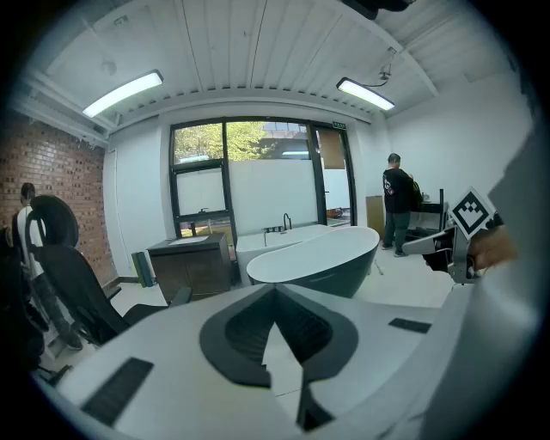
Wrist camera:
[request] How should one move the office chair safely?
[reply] Hold its frame and move it slowly.
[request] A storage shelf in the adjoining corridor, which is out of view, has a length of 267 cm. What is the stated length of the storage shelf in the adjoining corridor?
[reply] 267 cm
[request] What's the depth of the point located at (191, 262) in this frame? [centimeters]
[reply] About 122 centimetres
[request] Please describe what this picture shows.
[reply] A fisheye view from a gripper shows a bright room with a freestanding bathtub, a dark cabinet, black-framed windows, a mesh-backed office chair and two people standing on opposite sides.
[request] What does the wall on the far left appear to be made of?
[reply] It appears to be made of brick.
